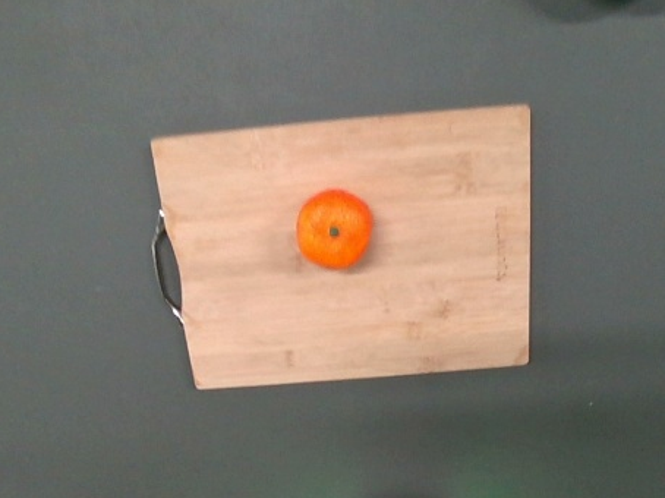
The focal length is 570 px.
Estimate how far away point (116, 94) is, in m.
0.496
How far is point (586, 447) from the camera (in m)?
0.597
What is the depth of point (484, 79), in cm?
49.1
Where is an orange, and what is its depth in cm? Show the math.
Position in the image: (334, 223)
Opposite edges: (323, 266), (343, 191)
Size in the image = √((343 - 323)² + (266 - 191)²) = 78 px
True size ≈ 6.4 cm
Depth = focal length × true size / size in the image = 570 × 6.4 / 78 = 46.8 cm
